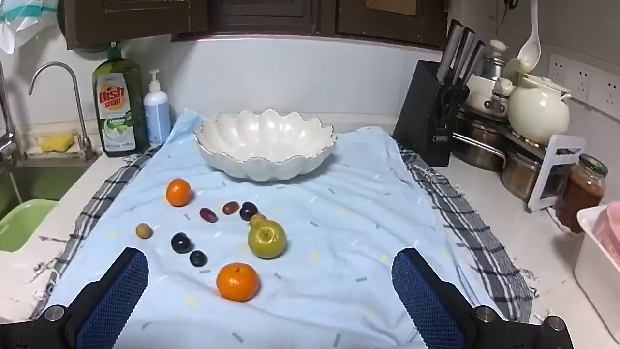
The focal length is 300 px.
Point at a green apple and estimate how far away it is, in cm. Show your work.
Pixel: (267, 238)
Opposite edges: (247, 239), (286, 239)
Size in pixels = 286 - 247 = 39 px
True size ≈ 4.8 cm
Depth = focal length · true size / size in pixels = 300 · 4.8 / 39 = 36.9 cm
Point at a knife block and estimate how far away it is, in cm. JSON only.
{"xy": [420, 129], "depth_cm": 61.8}
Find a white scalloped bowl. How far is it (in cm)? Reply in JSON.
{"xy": [267, 147], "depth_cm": 68.5}
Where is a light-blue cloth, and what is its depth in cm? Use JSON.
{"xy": [326, 326], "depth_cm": 26.6}
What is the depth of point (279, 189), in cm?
52.7
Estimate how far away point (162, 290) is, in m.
0.303
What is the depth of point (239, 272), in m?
0.304
